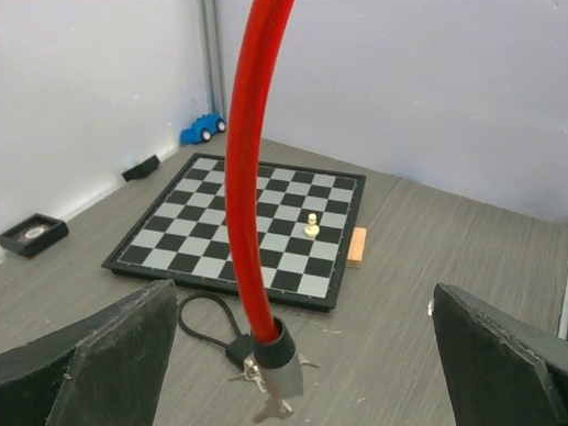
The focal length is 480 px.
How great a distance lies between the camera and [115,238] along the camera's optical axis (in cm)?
72.1

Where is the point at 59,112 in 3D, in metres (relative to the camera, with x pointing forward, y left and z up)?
(0.733, 0.333, 0.149)

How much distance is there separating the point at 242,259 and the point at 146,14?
29.98 inches

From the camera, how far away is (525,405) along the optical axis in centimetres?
8.3

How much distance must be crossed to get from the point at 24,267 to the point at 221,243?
271 millimetres

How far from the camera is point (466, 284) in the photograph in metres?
0.633

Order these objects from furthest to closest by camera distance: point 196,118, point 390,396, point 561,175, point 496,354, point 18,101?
point 196,118
point 561,175
point 18,101
point 390,396
point 496,354

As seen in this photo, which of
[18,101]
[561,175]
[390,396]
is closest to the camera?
[390,396]

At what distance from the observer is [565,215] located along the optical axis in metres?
0.769

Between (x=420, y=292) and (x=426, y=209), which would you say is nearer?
(x=420, y=292)

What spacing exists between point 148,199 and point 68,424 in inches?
29.29

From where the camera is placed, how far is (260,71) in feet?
0.505

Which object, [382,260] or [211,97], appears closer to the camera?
[382,260]

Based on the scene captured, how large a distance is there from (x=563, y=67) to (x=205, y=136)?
2.081ft

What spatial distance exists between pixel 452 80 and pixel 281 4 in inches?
26.93

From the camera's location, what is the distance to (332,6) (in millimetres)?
800

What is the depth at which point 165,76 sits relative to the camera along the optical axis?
0.898 meters

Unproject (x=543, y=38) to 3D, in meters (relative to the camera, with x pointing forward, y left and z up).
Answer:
(0.660, -0.368, 0.247)

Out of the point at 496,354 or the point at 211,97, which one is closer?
the point at 496,354

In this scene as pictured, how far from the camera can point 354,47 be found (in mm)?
816

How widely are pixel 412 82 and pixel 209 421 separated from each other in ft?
1.990

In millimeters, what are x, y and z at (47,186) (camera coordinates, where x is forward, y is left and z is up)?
(749, 361, 40)

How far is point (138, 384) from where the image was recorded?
0.118 m
